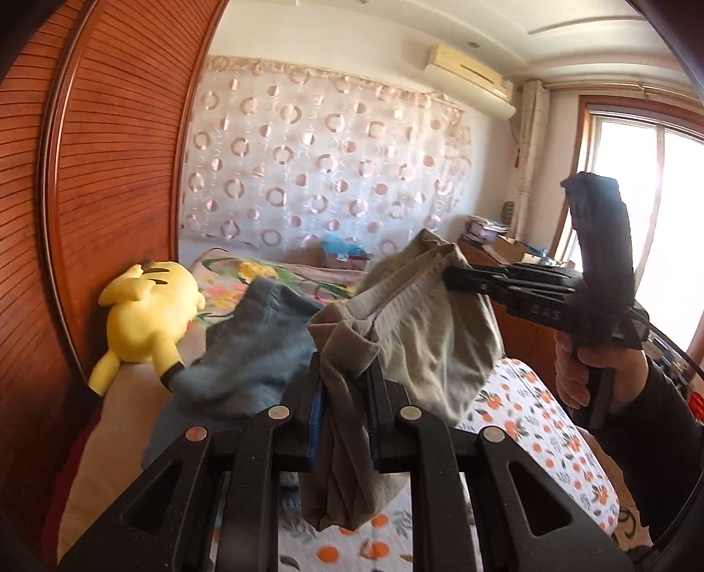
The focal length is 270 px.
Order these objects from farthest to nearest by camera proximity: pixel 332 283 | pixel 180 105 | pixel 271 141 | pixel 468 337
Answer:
pixel 271 141
pixel 332 283
pixel 180 105
pixel 468 337

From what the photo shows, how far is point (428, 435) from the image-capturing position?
6.4cm

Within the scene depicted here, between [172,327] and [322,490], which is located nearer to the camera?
[322,490]

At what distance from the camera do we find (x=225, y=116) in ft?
4.927

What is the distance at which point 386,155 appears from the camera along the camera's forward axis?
1854 millimetres

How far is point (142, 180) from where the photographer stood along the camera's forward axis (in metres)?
0.638

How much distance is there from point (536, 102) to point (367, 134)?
154.9cm

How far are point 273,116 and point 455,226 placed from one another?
1.744m

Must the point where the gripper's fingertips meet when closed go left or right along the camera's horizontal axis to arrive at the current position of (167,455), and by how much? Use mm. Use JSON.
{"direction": "left", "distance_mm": 48}

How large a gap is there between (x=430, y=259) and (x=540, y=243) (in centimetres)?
223.9

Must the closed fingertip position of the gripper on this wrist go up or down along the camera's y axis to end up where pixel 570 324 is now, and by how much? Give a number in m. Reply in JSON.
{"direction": "up", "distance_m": 0.018}

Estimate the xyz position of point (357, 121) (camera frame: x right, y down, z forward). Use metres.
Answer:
(0.092, -1.280, 1.696)

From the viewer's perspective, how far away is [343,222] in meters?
2.061

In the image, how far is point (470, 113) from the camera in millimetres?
1763

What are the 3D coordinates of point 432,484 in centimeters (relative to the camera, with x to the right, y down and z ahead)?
(1.9, 4.2, 4.8)

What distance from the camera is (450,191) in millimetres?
2036

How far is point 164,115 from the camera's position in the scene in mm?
621

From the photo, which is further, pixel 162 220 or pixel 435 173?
pixel 435 173

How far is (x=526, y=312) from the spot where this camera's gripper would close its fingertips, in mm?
112

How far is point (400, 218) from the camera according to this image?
2.099 metres

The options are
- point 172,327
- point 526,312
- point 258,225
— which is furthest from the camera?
point 258,225

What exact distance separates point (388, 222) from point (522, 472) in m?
2.177

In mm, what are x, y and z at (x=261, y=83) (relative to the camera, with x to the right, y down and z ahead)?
(-604, -1527, 1435)

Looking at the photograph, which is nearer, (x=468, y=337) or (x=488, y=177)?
(x=468, y=337)

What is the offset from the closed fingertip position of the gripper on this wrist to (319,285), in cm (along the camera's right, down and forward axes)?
(-12.0, -8.3, 113.7)

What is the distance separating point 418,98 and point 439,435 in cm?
230.7

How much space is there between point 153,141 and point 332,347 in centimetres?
97.4
